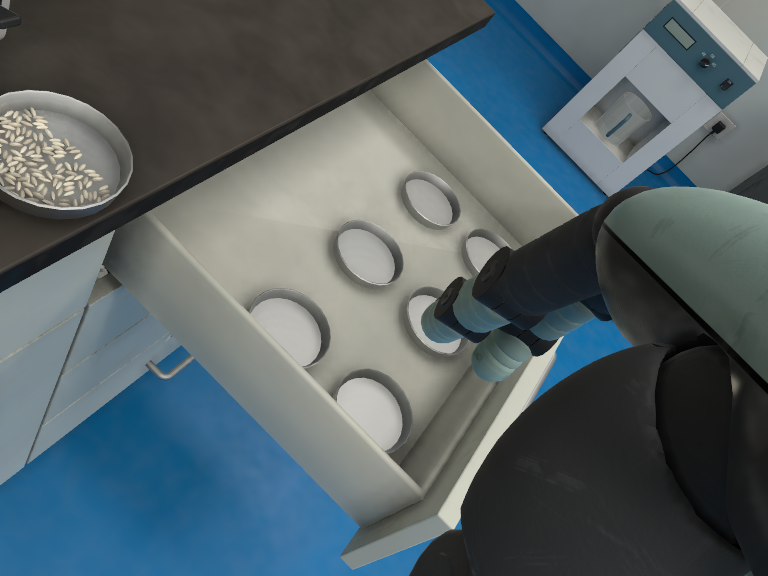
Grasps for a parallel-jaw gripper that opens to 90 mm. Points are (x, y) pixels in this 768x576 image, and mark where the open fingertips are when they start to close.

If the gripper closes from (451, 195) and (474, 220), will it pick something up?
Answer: No

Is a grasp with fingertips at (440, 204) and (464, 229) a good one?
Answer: Yes

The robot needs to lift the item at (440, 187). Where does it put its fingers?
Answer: [[438, 202], [468, 224]]

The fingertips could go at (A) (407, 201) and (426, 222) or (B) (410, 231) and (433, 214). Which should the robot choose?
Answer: B

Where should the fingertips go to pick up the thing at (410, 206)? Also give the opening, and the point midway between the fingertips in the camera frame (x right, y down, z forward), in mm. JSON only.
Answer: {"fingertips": [[396, 187], [437, 237]], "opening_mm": 85, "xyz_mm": [43, -100, 857]}

